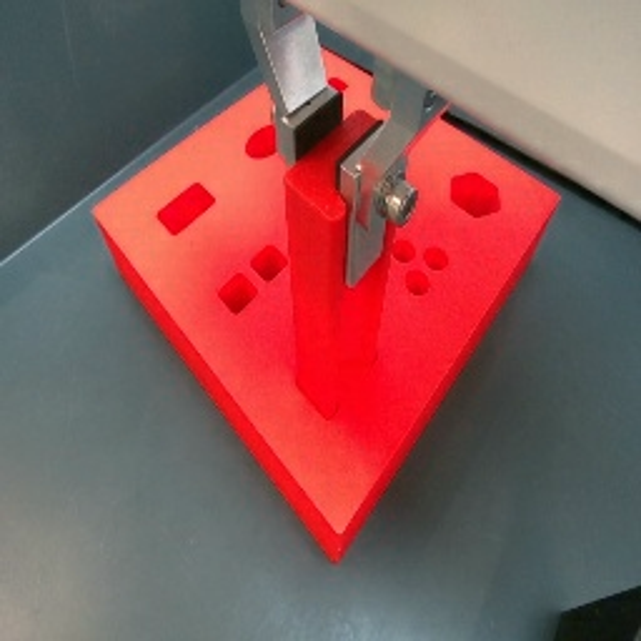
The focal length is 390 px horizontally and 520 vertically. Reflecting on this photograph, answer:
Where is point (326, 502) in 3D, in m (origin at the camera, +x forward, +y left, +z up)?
(0.175, -0.006, -0.061)

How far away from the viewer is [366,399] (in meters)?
0.197

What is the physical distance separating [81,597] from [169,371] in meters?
0.106

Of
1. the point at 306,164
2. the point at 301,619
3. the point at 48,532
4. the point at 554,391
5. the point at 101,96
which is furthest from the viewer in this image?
the point at 101,96

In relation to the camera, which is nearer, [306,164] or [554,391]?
[306,164]

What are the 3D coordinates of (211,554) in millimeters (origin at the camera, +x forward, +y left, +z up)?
(212, 56, -96)

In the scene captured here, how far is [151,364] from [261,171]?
0.126 metres

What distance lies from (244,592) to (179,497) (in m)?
0.056

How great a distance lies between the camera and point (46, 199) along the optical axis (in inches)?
12.71

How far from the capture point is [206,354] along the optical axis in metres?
0.210

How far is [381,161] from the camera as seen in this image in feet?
0.361

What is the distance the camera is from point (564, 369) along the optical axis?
0.260 m

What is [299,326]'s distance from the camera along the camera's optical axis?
0.555 ft

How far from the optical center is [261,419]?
7.60 inches

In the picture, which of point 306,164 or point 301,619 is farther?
point 301,619

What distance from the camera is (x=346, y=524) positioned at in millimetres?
171

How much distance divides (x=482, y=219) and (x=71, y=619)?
292mm

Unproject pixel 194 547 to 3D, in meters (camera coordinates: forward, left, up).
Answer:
(0.214, 0.066, -0.094)

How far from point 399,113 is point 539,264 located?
253 mm

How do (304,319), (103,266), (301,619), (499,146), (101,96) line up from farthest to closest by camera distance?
(499,146)
(101,96)
(103,266)
(301,619)
(304,319)

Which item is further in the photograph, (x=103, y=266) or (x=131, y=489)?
(x=103, y=266)

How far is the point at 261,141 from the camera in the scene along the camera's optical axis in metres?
0.306
